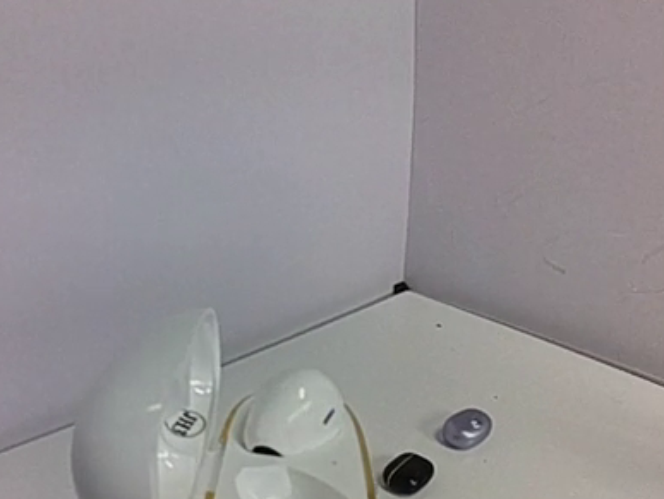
In this photo, of the surface at (19, 153) and the surface at (294, 458), the more distant one is the surface at (19, 153).
Seen from the camera, the surface at (90, 136) lies at a depth of 61 centimetres.
Of the surface at (232, 98) and the surface at (91, 158), the one farther from the camera is the surface at (232, 98).
The camera depth at the surface at (443, 158) is 102 centimetres.
The depth of the surface at (412, 110) is 104 centimetres.
